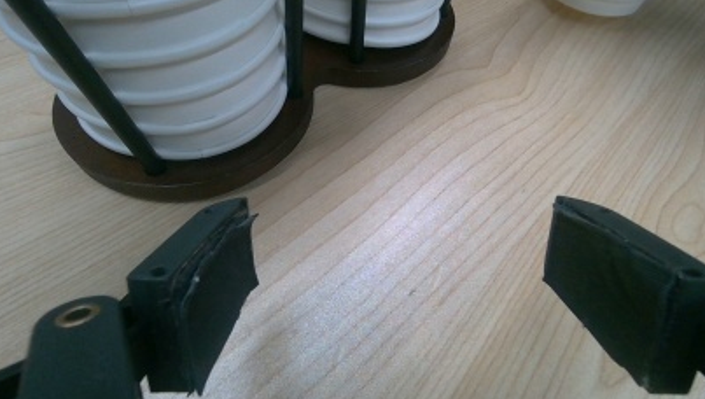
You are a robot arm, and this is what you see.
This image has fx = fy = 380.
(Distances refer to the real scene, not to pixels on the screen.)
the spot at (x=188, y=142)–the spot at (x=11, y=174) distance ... 3.1 inches
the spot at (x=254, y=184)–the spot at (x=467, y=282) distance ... 3.7 inches
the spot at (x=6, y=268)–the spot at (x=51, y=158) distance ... 1.9 inches
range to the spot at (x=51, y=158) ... 6.2 inches
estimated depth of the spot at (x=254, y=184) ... 6.3 inches
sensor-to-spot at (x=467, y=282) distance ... 5.6 inches
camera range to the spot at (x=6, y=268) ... 5.3 inches
